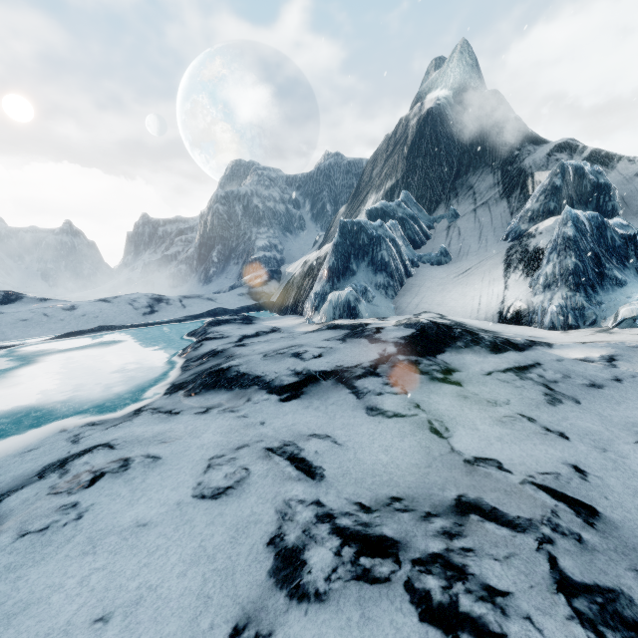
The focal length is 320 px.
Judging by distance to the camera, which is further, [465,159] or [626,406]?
[465,159]

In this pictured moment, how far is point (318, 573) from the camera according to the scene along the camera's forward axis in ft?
10.1

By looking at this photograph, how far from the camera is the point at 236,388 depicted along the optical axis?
360 inches

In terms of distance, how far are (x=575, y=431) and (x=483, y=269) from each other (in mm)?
17622

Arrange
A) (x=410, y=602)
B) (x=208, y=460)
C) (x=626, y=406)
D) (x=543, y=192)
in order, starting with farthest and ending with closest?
(x=543, y=192)
(x=626, y=406)
(x=208, y=460)
(x=410, y=602)

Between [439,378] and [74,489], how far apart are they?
7.77m

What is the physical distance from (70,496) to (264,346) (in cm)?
900

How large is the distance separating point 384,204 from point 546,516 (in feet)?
105

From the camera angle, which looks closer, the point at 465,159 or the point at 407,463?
the point at 407,463

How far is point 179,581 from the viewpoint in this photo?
331cm

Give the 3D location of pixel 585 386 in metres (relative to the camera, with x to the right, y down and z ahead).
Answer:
(6.51, 1.64, 7.79)

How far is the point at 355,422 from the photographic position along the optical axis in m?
6.68

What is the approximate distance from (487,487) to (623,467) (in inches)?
91.1

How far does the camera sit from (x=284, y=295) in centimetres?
3141

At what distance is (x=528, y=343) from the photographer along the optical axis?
10.8m

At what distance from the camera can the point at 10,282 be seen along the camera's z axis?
215ft

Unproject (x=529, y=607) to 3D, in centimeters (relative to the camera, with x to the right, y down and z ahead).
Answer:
(167, 228, 253)

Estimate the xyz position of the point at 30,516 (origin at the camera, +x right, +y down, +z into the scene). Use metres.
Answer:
(-3.91, 2.68, 4.32)

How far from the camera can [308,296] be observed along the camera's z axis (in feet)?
85.0

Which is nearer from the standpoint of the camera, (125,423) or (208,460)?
(208,460)

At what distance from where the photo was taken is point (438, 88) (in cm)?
4519

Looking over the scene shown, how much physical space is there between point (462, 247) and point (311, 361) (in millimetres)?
22094

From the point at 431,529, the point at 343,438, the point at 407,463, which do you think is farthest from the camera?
the point at 343,438
